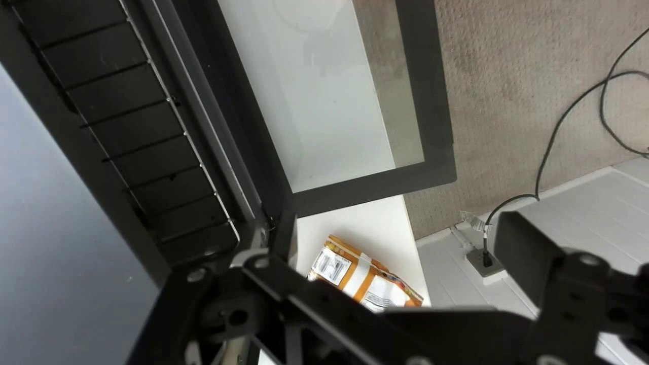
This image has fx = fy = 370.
What distance separates pixel (533,97) from the camera? No need to be exact.
The camera is 1201 mm from pixel (533,97).
What's the range from the camera to pixel (479,32)? No need to be exact.
1084 mm.
which one closer to camera, pixel (450,153) or pixel (127,53)?
The closer one is pixel (127,53).
